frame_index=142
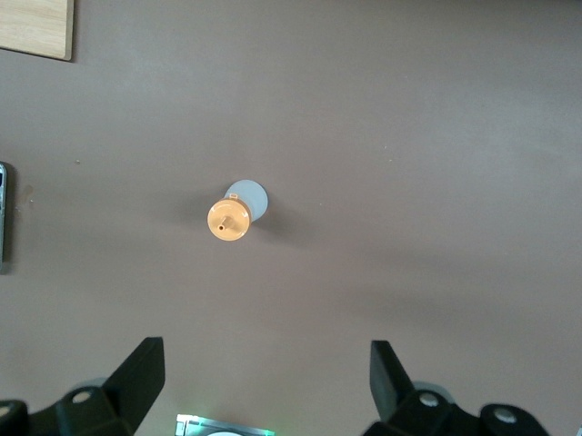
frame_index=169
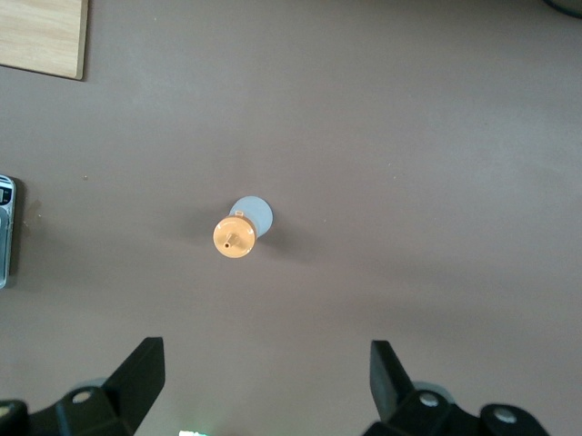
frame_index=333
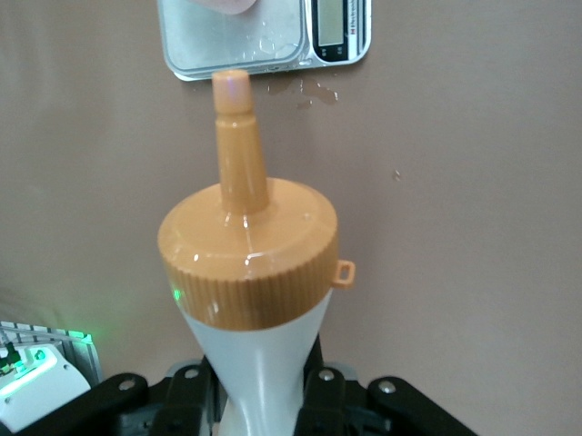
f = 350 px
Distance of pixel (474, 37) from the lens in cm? Maybe 29.7cm.
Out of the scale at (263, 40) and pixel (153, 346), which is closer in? It looks like the scale at (263, 40) is nearer.
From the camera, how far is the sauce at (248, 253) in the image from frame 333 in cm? Around 9.0cm.
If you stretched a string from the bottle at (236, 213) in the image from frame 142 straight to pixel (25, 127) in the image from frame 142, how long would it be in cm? About 42.4cm.
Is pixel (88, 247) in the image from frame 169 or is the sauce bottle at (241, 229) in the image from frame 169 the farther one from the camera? I'd go with pixel (88, 247) in the image from frame 169.
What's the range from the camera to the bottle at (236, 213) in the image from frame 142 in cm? About 43.6cm.
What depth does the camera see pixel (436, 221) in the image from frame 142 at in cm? That's 59.7cm.
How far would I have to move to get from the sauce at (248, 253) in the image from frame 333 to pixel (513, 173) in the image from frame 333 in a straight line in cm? Approximately 31.0cm.
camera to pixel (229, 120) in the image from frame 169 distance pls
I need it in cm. It's about 57.3cm away.
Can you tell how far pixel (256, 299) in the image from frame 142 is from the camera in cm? Looks like 63.3cm.
